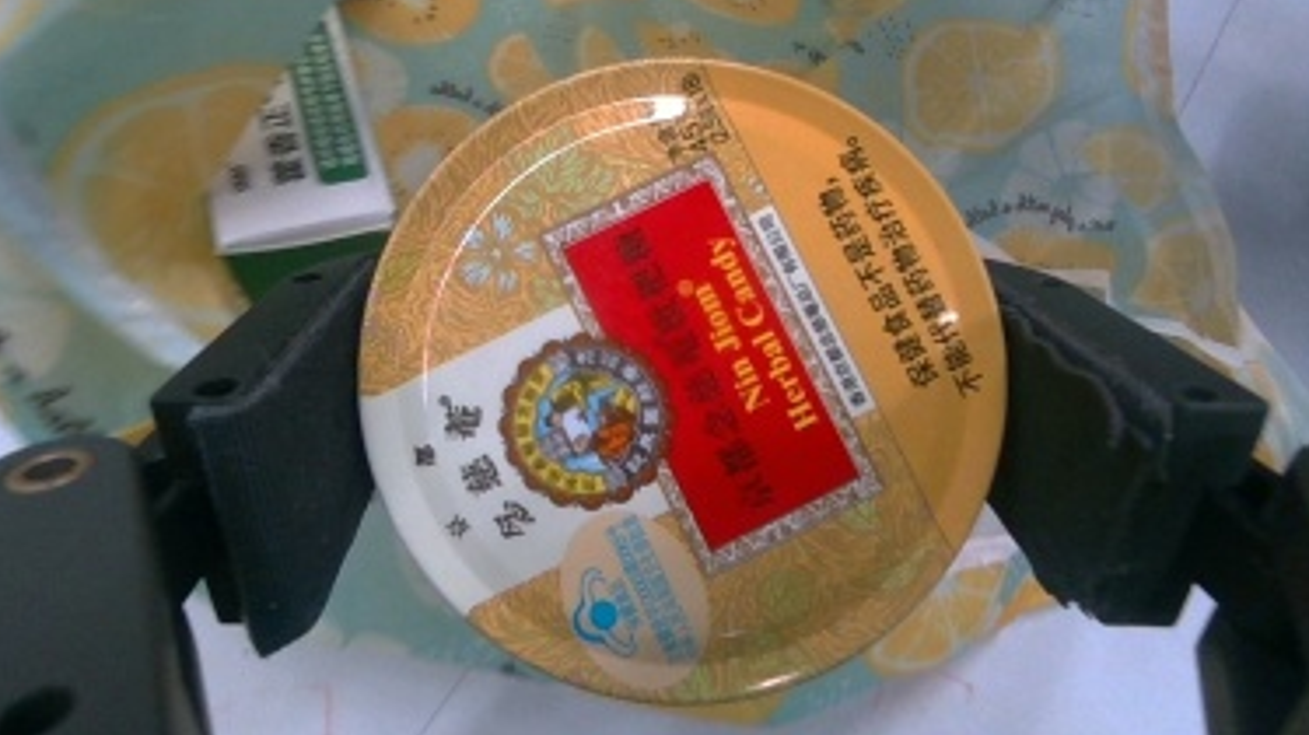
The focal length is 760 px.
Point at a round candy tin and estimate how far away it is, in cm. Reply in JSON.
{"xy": [680, 376], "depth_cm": 8.2}
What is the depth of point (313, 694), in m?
0.180
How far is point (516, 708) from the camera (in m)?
0.184
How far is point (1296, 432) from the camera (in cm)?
20.8
